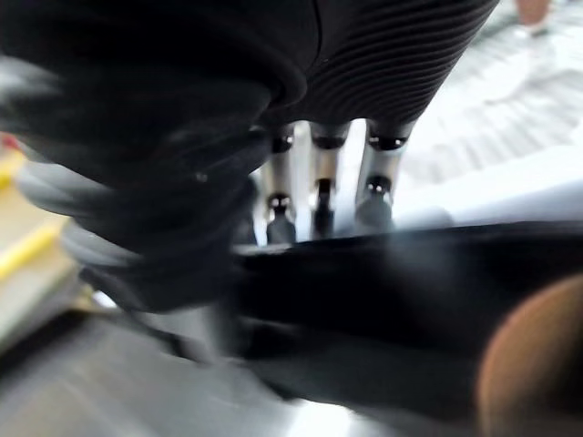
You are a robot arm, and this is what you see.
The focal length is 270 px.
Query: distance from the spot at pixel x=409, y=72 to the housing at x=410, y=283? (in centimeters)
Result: 5.7 centimeters
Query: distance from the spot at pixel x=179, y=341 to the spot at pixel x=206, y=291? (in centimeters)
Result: 3.0 centimeters
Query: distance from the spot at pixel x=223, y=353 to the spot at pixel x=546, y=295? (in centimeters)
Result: 9.7 centimeters
